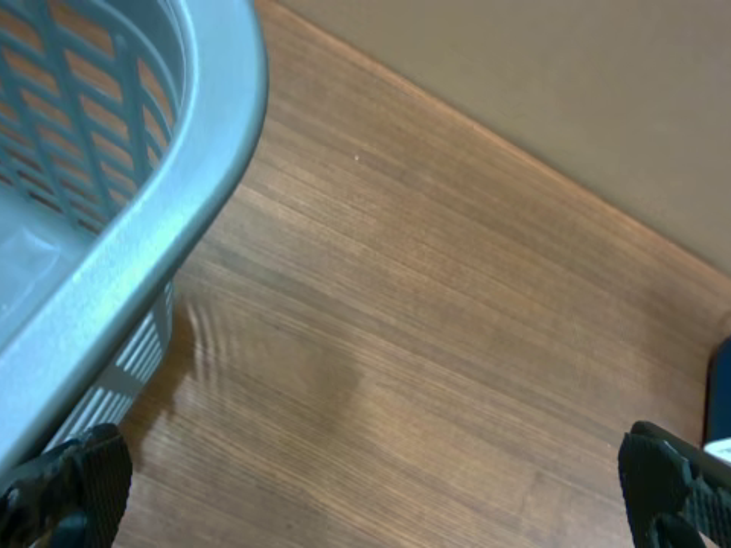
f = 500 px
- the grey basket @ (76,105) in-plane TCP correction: Left: 127 millimeters, up: 46 millimeters
